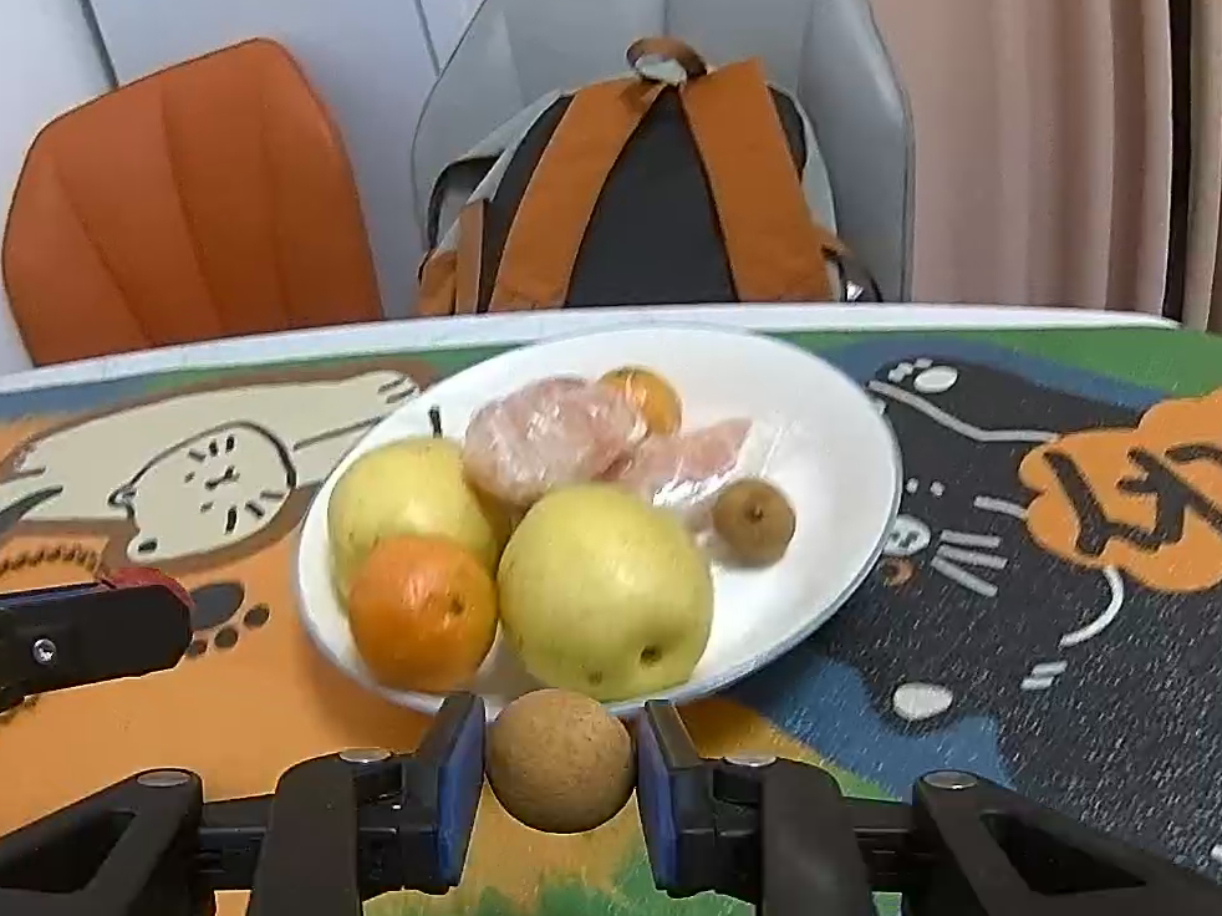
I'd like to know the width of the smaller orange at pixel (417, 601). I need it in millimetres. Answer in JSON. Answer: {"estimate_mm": 41}
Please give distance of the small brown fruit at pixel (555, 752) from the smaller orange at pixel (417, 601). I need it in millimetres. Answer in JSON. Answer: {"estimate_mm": 116}
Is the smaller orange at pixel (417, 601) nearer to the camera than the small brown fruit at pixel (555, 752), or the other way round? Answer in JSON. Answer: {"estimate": "small brown fruit"}
